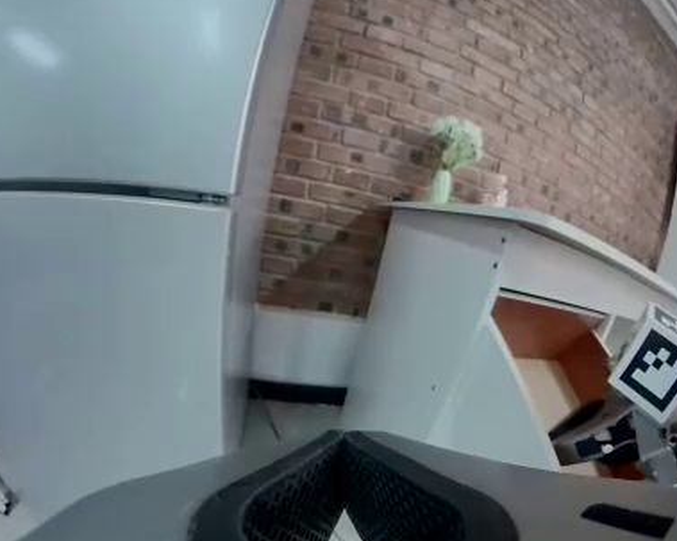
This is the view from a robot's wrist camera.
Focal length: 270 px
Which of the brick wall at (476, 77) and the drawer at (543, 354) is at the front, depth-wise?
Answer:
drawer
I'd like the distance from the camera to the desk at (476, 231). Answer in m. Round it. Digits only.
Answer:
0.35
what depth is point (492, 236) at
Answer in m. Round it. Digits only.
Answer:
0.32
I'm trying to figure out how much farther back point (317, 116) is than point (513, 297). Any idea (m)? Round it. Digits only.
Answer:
0.42
